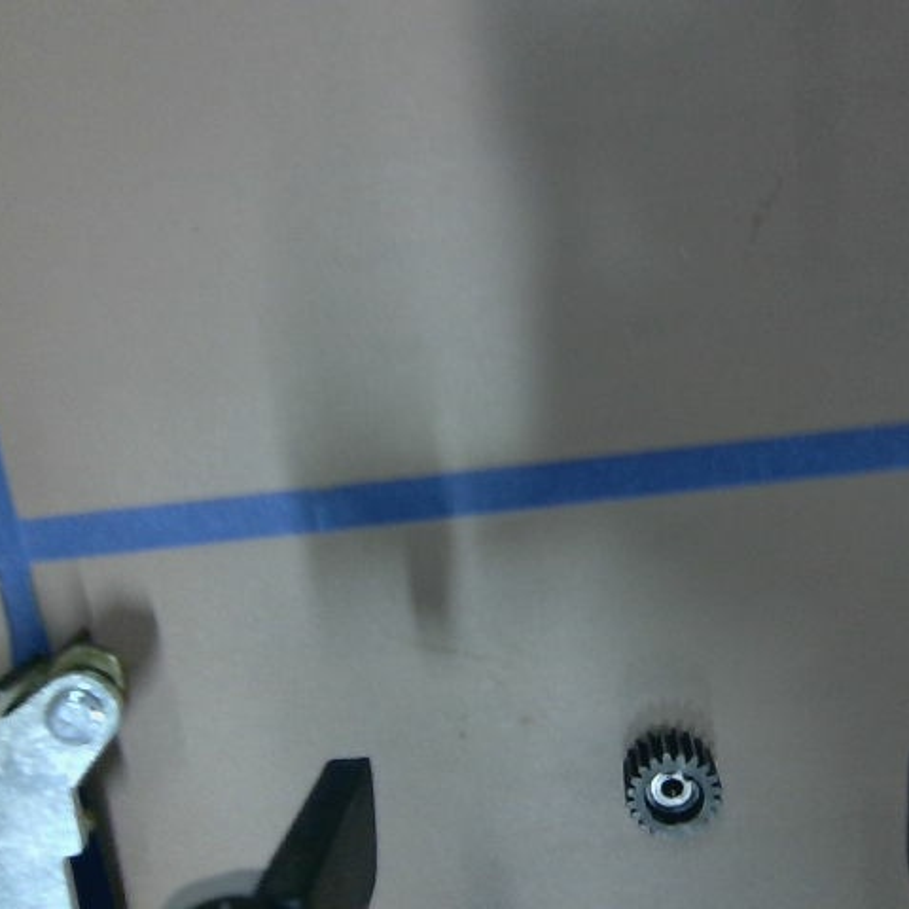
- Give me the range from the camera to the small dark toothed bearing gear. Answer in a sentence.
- The distance between the lens and the small dark toothed bearing gear is 0.20 meters.
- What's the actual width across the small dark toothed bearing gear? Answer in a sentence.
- A gripper closing on the small dark toothed bearing gear needs an opening of about 0.02 meters.
